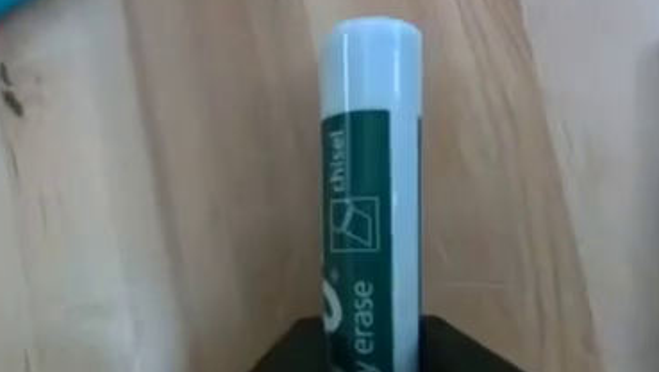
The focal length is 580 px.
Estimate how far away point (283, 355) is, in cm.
8.7
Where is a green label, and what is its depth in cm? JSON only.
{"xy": [370, 188], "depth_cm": 8.6}
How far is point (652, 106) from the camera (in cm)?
10.2
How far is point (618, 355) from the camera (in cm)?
10.0
